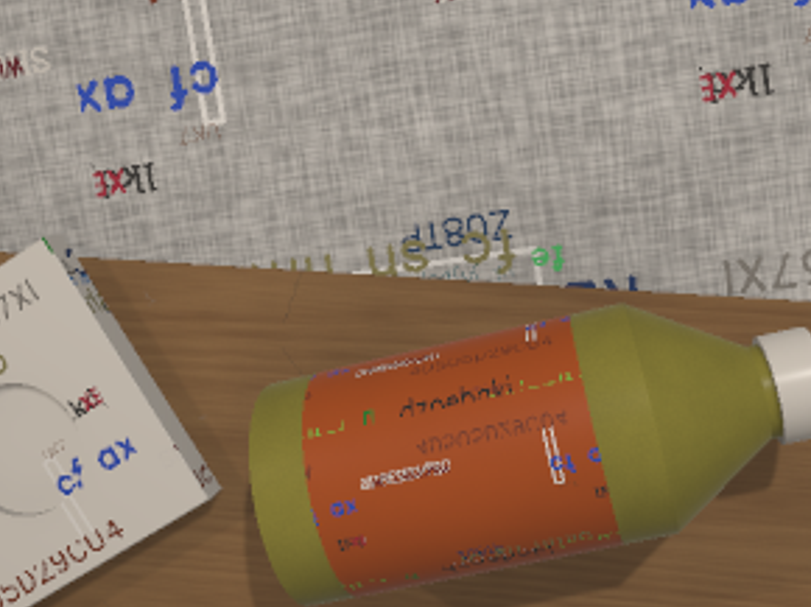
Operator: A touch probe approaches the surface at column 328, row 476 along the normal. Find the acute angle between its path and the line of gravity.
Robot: 18 degrees
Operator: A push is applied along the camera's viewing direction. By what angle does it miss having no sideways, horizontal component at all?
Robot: 12 degrees
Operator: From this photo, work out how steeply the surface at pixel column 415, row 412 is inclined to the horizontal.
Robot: 39 degrees
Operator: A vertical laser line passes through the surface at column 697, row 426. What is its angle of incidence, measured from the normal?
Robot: 33 degrees
